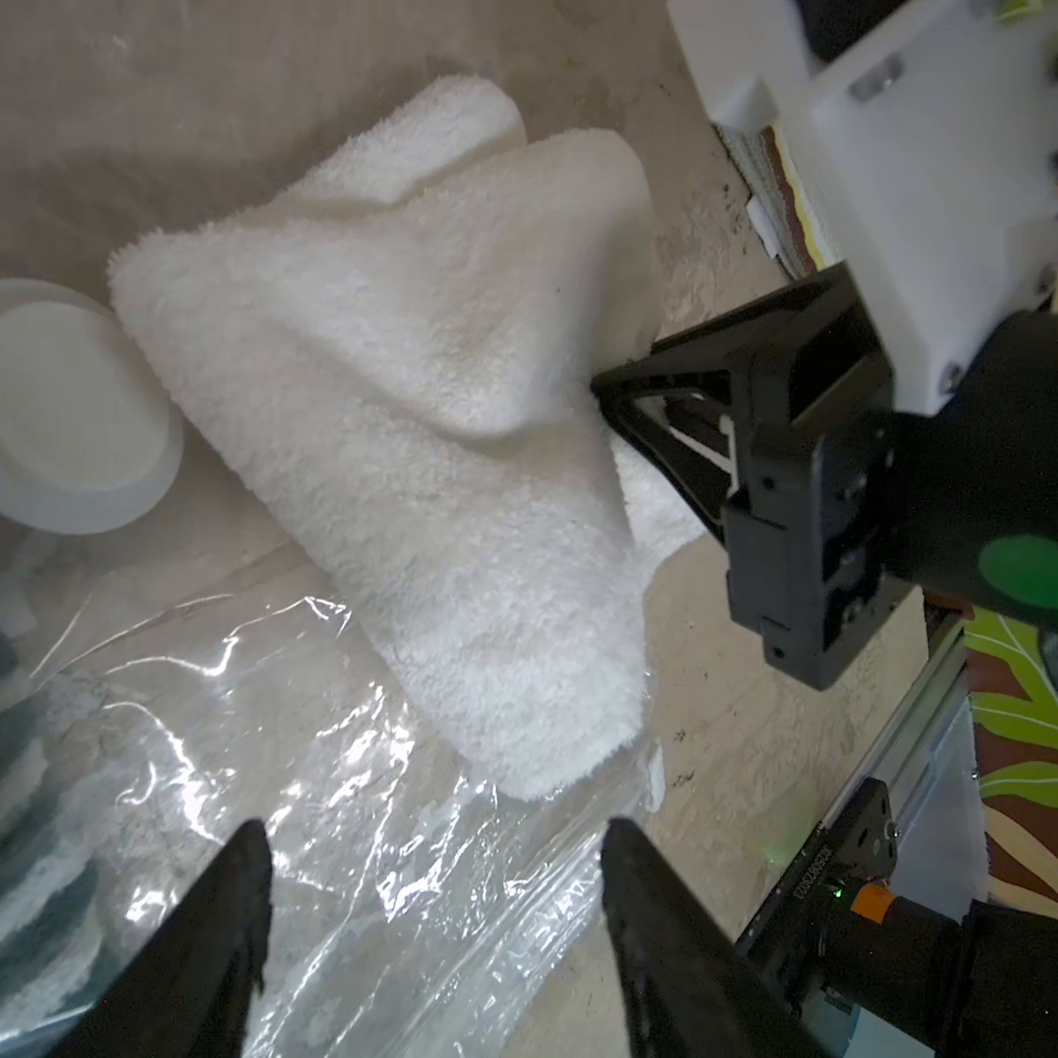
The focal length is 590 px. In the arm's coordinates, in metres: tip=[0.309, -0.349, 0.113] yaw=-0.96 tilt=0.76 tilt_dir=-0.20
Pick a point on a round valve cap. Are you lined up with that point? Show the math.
Round valve cap: at (44, 403)
Where the gripper would land if lowered straight down: (258, 709)
Gap right in the image: about -0.055 m
Gap up in the image: about 0.074 m
Image right, in the arm's axes = (cos(yaw), sin(yaw)) = (cos(-0.96), sin(-0.96)) = (0.574, -0.819)
Image up, in the arm's axes = (-sin(yaw), cos(yaw)) = (0.819, 0.574)
Move = gap right * image right + gap up * image up = -0.055 * (0.574, -0.819) + 0.074 * (0.819, 0.574) = (0.029, 0.088) m
New position = tip + move = (0.309, -0.349) + (0.029, 0.088) = (0.338, -0.261) m
Length of the move = sqrt(0.029^2 + 0.088^2) = 0.093 m
Lined up (within 0.02 m)? 0.093 >= 0.02, so no
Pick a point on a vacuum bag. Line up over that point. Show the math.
Vacuum bag: at (338, 732)
Where the gripper would land if lowered straight down: (258, 709)
Gap right in the image: about 0.026 m
Gap up in the image: about -0.011 m
Image right, in the arm's axes = (cos(yaw), sin(yaw)) = (cos(-0.96), sin(-0.96)) = (0.574, -0.819)
Image up, in the arm's axes = (-sin(yaw), cos(yaw)) = (0.819, 0.574)
Move = gap right * image right + gap up * image up = 0.026 * (0.574, -0.819) + (-0.011) * (0.819, 0.574) = (0.006, -0.028) m
New position = tip + move = (0.309, -0.349) + (0.006, -0.028) = (0.315, -0.377) m
Length of the move = sqrt(0.006^2 + (-0.028)^2) = 0.029 m
Already lined up (within 0.02 m)? 0.029 >= 0.02, so no
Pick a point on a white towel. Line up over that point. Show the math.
White towel: at (401, 438)
Where the gripper would land if lowered straight down: (258, 709)
Gap right in the image: about 0.020 m
Gap up in the image: about 0.071 m
Image right, in the arm's axes = (cos(yaw), sin(yaw)) = (cos(-0.96), sin(-0.96)) = (0.574, -0.819)
Image up, in the arm's axes = (-sin(yaw), cos(yaw)) = (0.819, 0.574)
Move = gap right * image right + gap up * image up = 0.020 * (0.574, -0.819) + 0.071 * (0.819, 0.574) = (0.070, 0.024) m
New position = tip + move = (0.309, -0.349) + (0.070, 0.024) = (0.379, -0.325) m
Length of the move = sqrt(0.070^2 + 0.024^2) = 0.074 m
Already lined up (within 0.02 m)? 0.074 >= 0.02, so no
